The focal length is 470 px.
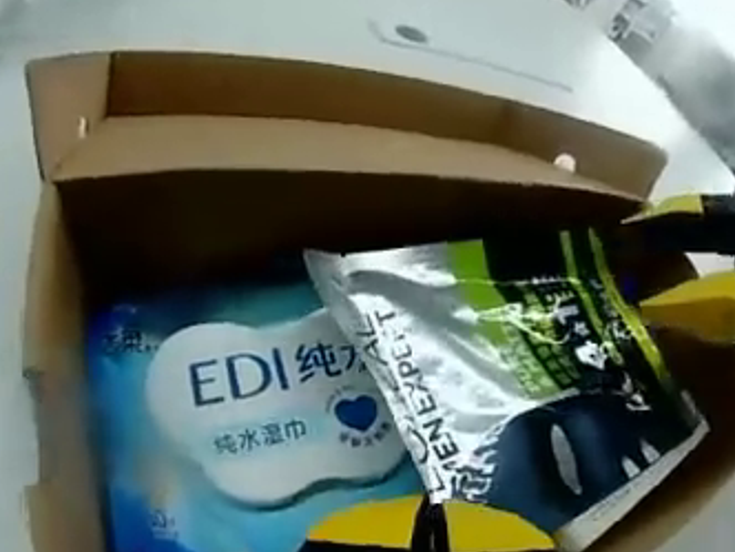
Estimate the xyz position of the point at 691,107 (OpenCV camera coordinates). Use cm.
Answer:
(304.2, -166.1, 346.8)

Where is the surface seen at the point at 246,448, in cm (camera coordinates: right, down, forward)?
(-4.3, 5.9, 15.0)

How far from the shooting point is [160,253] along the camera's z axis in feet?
0.525

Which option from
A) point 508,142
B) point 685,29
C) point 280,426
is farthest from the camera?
point 685,29

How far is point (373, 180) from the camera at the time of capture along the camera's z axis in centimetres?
16.9

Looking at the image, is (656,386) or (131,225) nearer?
(131,225)

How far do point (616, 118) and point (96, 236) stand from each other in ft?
2.116

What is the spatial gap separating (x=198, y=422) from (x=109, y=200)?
0.080 meters

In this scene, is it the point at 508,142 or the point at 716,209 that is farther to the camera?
the point at 508,142

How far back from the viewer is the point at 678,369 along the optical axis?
0.665 ft

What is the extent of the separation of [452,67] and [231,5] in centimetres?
24.4

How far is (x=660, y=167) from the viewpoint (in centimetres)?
23.8

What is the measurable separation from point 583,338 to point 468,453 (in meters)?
0.080

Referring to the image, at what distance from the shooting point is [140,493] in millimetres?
129

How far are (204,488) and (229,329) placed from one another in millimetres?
62

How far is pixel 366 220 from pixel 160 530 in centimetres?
13.7

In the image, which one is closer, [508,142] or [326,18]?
[508,142]

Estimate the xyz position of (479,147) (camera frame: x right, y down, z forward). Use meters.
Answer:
(0.078, -0.092, 0.317)

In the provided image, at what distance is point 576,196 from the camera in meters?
0.214

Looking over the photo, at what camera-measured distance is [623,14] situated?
336.1 cm

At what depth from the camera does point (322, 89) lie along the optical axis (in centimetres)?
28.8

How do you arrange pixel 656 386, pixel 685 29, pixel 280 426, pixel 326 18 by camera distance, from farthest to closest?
pixel 685 29, pixel 326 18, pixel 656 386, pixel 280 426

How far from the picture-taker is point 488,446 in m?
0.139
